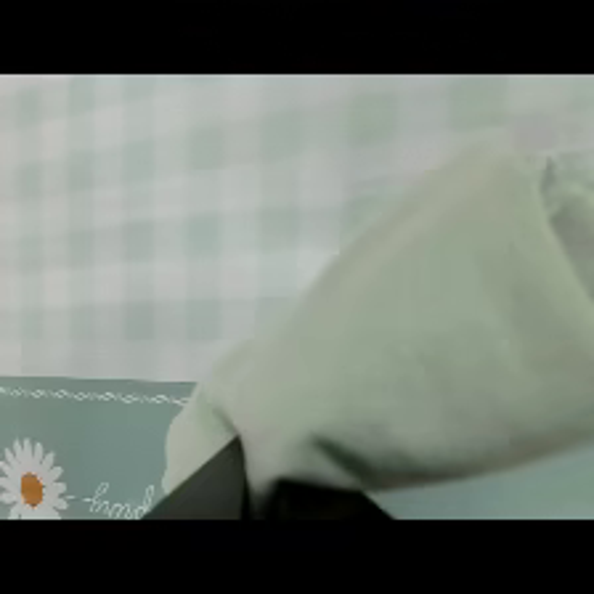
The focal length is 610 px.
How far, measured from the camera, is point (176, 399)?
0.605 m

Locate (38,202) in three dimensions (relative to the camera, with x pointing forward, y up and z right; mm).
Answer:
(682, 143, -246)

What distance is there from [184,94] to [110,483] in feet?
1.347

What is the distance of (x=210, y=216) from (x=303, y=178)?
0.327 ft

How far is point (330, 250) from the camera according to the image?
509mm

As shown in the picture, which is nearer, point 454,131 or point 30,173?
point 454,131

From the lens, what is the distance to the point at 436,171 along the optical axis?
0.458m

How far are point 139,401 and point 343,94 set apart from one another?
0.356 metres

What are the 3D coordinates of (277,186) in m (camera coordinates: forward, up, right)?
(0.529, 0.125, 0.017)

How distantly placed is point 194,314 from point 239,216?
0.105 metres

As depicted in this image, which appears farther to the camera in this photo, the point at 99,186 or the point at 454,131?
the point at 99,186

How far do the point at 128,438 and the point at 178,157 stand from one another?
11.55 inches

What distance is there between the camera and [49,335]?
0.694 metres

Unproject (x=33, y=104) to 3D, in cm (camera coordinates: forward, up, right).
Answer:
(67.3, 24.9, -24.8)

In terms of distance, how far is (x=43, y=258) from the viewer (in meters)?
0.686

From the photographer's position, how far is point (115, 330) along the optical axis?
25.19 inches

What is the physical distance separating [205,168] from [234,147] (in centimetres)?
3.6

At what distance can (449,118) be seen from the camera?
1.484 ft

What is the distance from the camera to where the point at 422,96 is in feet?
1.510

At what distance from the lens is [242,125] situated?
541 mm
